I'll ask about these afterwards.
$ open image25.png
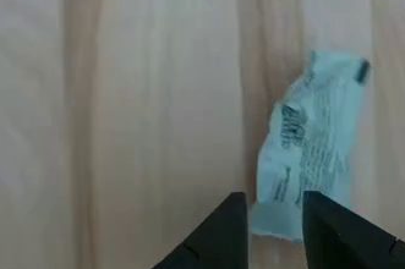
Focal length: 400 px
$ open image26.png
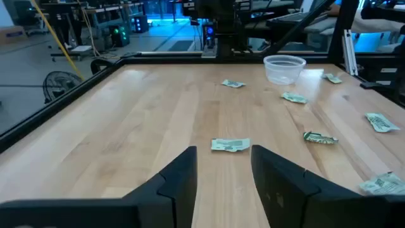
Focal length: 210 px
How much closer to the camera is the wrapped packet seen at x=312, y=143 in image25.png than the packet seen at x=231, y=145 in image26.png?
21.2 cm
